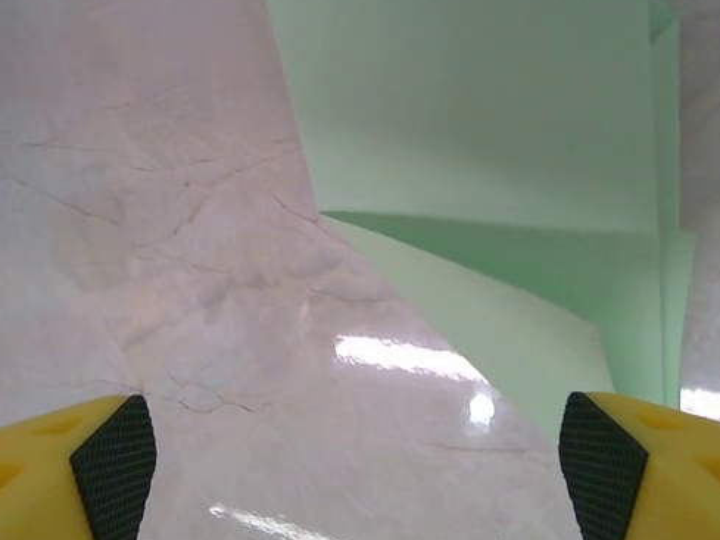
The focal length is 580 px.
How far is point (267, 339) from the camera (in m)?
0.19
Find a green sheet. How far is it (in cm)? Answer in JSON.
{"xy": [476, 41], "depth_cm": 12.8}
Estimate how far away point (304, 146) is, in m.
0.17
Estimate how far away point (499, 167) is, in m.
0.13
